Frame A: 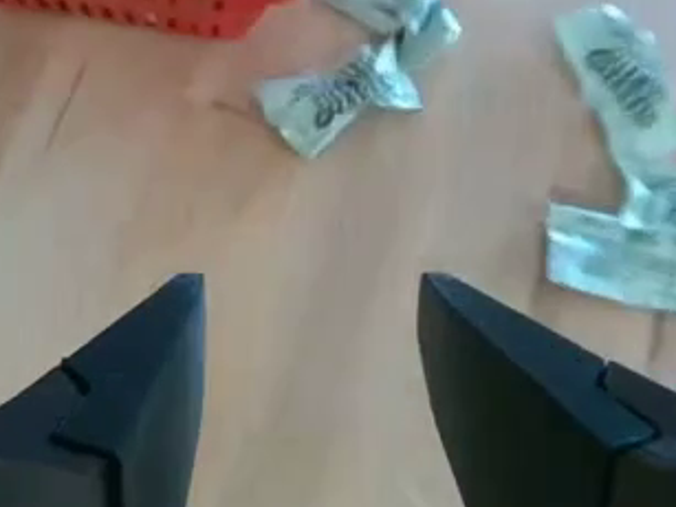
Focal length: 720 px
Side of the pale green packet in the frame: right.
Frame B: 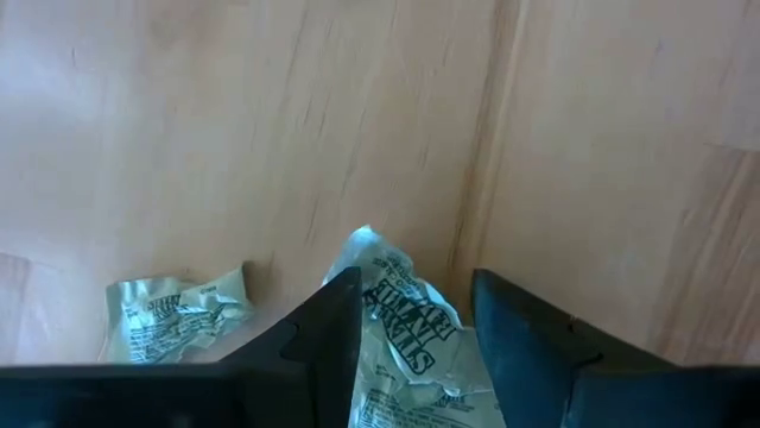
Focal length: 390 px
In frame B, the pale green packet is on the left.
